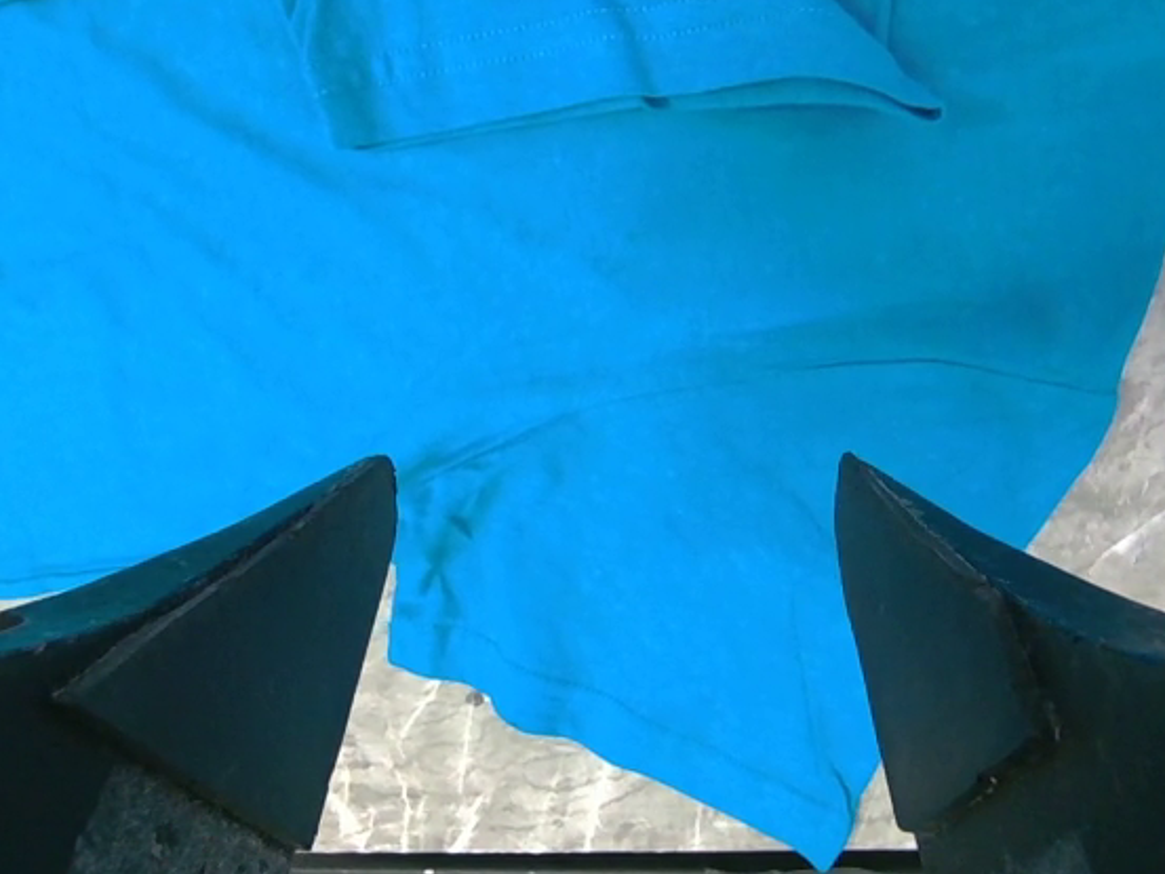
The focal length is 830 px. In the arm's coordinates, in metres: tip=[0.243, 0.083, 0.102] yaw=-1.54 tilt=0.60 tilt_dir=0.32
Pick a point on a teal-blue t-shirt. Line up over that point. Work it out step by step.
Teal-blue t-shirt: at (611, 201)
Where the gripper would land: (688, 346)
Gap right in the image ≈ -0.022 m
Gap up in the image ≈ 0.040 m
Image right, in the arm's axes = (cos(yaw), sin(yaw)) = (cos(-1.54), sin(-1.54)) = (0.031, -1.000)
Image up, in the arm's axes = (-sin(yaw), cos(yaw)) = (1.000, 0.031)
Move = gap right · image right + gap up · image up = -0.022 · (0.031, -1.000) + 0.040 · (1.000, 0.031) = (0.039, 0.023) m
New position = tip + move = (0.243, 0.083) + (0.039, 0.023) = (0.282, 0.106) m
Distance to move = √(0.039² + 0.023²) = 0.045 m
Lined up before the move (within 0.02 m)? 0.045 ≥ 0.02, so no
